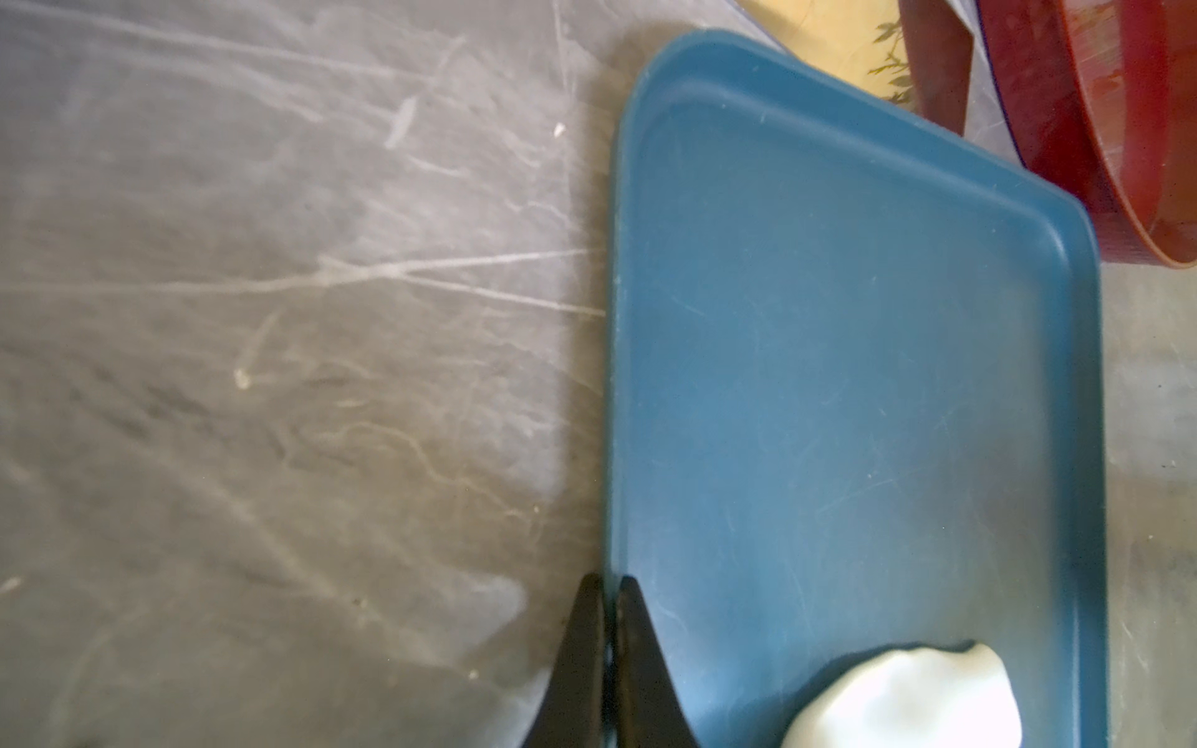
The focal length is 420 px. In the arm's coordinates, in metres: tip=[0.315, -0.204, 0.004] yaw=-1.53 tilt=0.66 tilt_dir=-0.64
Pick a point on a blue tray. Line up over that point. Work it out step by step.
Blue tray: at (854, 479)
Where the gripper would land: (598, 593)
Error right in the picture ≈ 0.089 m
Error up in the picture ≈ 0.015 m
Picture right, in the arm's axes = (cos(yaw), sin(yaw)) = (cos(-1.53), sin(-1.53)) = (0.041, -0.999)
Picture up, in the arm's axes = (-sin(yaw), cos(yaw)) = (0.999, 0.041)
Move = error right × picture right + error up × picture up = 0.089 × (0.041, -0.999) + 0.015 × (0.999, 0.041) = (0.019, -0.088) m
Goal = tip + move = (0.315, -0.204) + (0.019, -0.088) = (0.334, -0.292) m
Length of the move = √(0.019² + (-0.088)²) = 0.090 m
Lined up before moving (within 0.02 m)? 0.090 ≥ 0.02, so no
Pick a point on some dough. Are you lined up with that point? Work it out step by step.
Dough: at (924, 697)
Where the gripper would land: (598, 593)
Error right in the picture ≈ 0.116 m
Error up in the picture ≈ -0.054 m
Picture right, in the arm's axes = (cos(yaw), sin(yaw)) = (cos(-1.53), sin(-1.53)) = (0.041, -0.999)
Picture up, in the arm's axes = (-sin(yaw), cos(yaw)) = (0.999, 0.041)
Move = error right × picture right + error up × picture up = 0.116 × (0.041, -0.999) + (-0.054) × (0.999, 0.041) = (-0.049, -0.118) m
Goal = tip + move = (0.315, -0.204) + (-0.049, -0.118) = (0.266, -0.322) m
Length of the move = √((-0.049)² + (-0.118)²) = 0.128 m
Lined up (within 0.02 m)? 0.128 ≥ 0.02, so no
